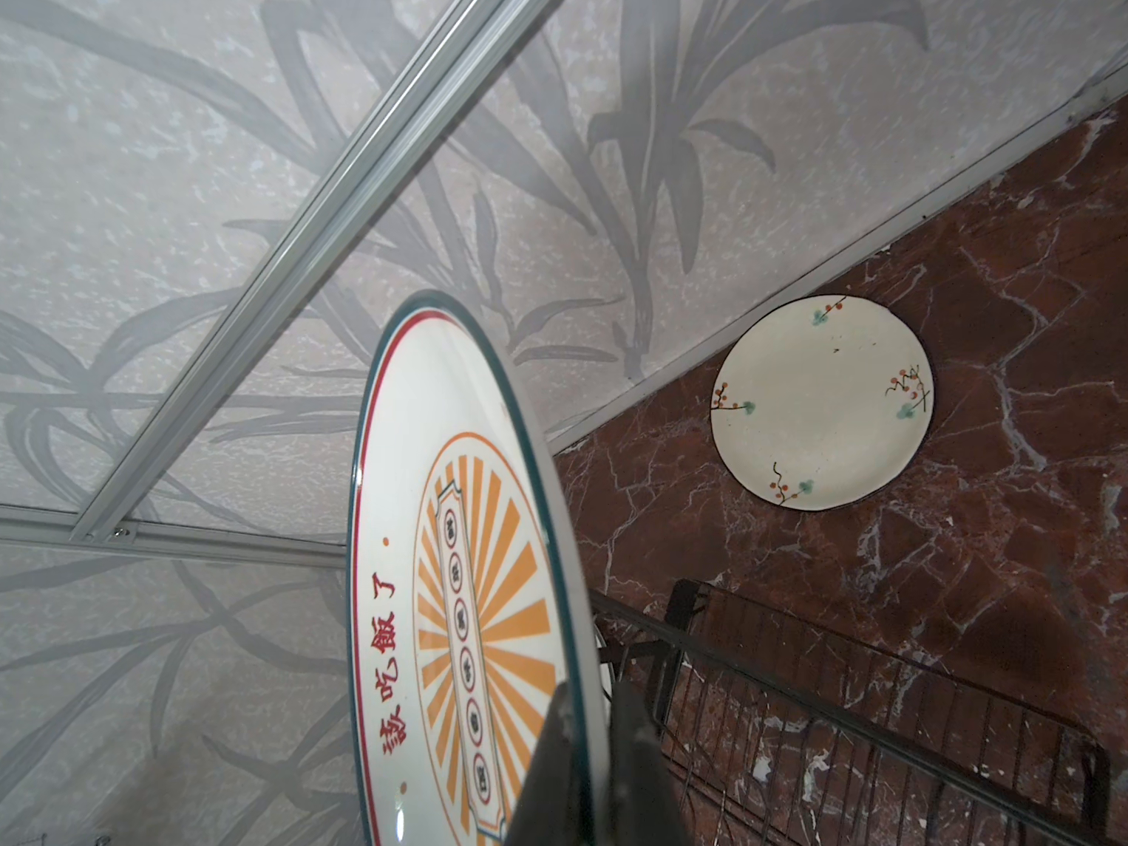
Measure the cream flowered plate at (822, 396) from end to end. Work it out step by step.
True size ≈ 19.2 cm
Edges: (749, 330), (895, 476)
Size in pixels = √((895 - 749)² + (476 - 330)²) = 206 px
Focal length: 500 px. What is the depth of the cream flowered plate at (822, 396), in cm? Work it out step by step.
Distance from the camera = focal length · true size / size in pixels = 500 · 19.2 / 206 = 46.6 cm
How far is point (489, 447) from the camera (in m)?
0.136
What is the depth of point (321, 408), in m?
0.571
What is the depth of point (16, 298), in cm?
38.5
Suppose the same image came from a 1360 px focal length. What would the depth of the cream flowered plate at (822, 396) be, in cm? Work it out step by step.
Distance from the camera = focal length · true size / size in pixels = 1360 · 19.2 / 206 = 126.8 cm
